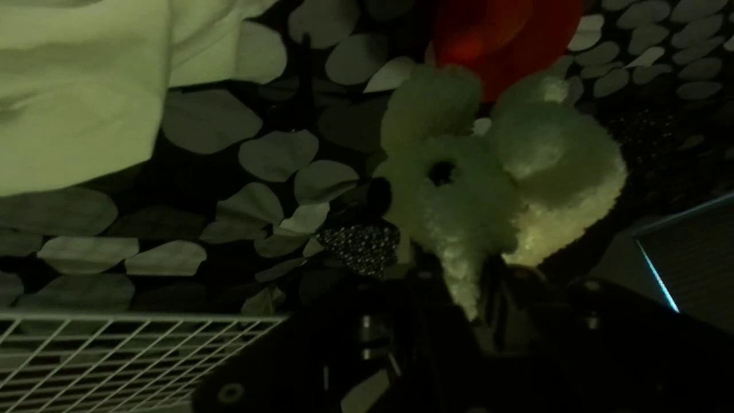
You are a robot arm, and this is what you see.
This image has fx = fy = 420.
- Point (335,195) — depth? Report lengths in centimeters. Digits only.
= 52.0
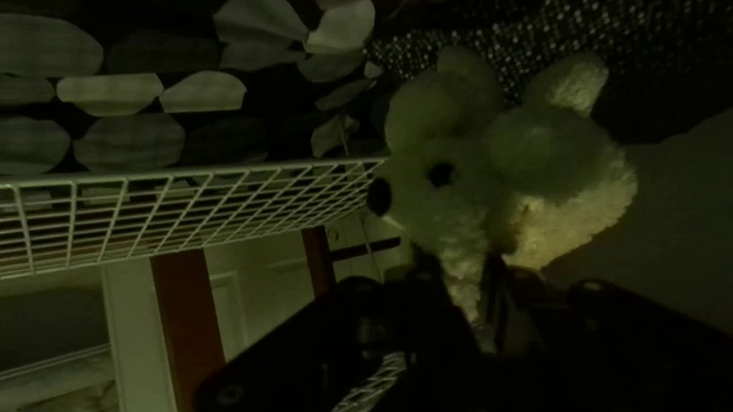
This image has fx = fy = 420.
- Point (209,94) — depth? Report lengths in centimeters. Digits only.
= 48.7
